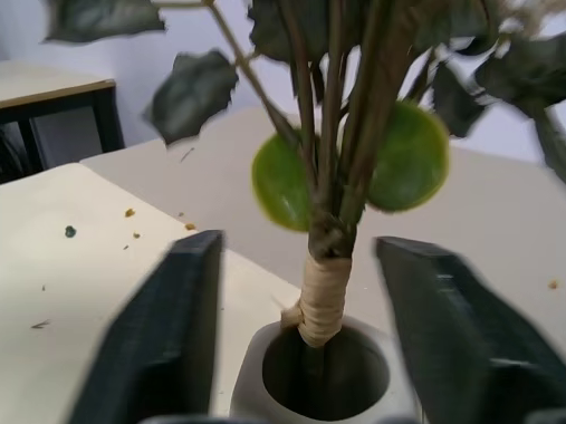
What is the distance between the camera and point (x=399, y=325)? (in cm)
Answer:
around 10.4cm
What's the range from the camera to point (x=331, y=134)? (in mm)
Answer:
around 104mm
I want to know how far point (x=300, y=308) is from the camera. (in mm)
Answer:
around 133mm
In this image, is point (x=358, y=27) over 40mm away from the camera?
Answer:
yes
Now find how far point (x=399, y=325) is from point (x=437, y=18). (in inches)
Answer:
around 2.8in
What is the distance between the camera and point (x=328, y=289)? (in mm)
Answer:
around 121mm
